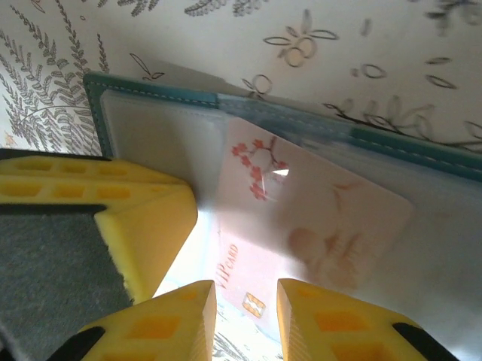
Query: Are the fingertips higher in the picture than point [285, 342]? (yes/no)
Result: Yes.
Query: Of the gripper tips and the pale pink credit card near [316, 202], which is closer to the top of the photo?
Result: The pale pink credit card near [316, 202].
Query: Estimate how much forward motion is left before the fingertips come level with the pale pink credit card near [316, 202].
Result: ~1.0 centimetres.
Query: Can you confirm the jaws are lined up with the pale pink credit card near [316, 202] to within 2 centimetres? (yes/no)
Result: No.
